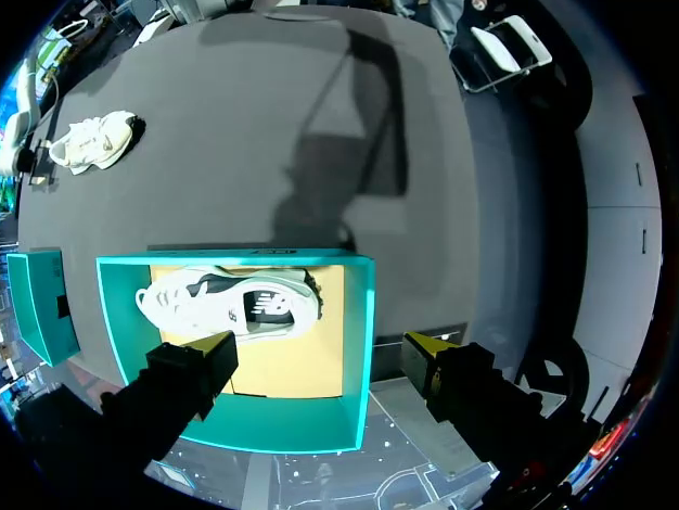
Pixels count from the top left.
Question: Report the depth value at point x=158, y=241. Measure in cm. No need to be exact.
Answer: Approx. 32 cm

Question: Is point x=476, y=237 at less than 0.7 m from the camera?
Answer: Yes

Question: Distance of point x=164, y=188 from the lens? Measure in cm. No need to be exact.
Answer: Approx. 31 cm

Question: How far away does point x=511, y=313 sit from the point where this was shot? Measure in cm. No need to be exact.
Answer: Approx. 135 cm

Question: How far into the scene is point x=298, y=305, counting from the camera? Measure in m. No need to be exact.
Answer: Approx. 0.27 m

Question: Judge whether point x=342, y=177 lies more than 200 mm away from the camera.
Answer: Yes

